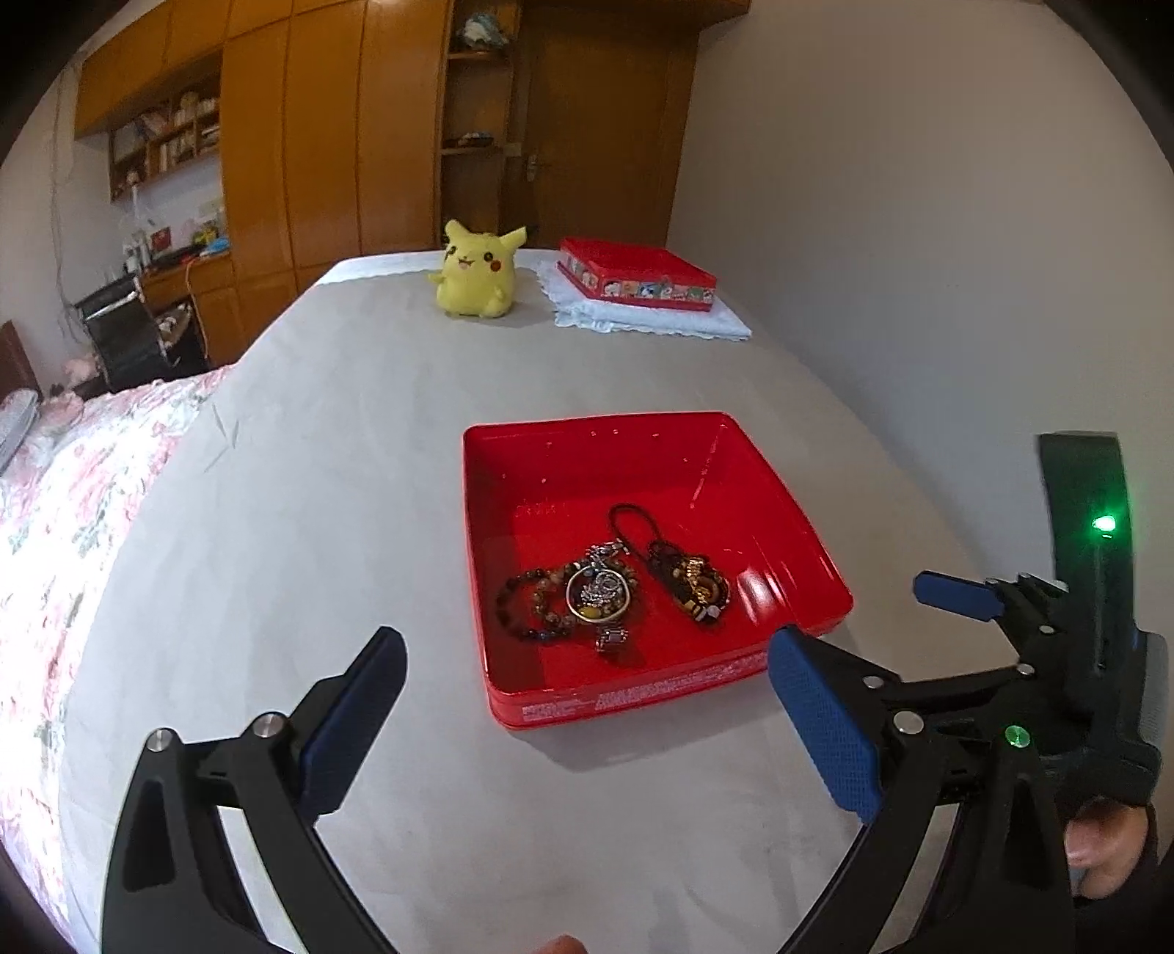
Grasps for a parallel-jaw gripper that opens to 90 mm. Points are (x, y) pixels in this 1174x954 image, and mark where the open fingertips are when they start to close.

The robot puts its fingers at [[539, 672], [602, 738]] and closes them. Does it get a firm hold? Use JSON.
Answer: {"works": false, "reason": "off_balance"}

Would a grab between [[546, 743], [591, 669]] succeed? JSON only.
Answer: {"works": true}

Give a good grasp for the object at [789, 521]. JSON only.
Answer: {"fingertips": [[453, 561], [490, 558]]}

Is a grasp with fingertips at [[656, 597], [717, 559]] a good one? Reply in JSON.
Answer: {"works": true}

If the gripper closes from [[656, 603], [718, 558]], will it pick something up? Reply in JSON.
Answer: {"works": true}

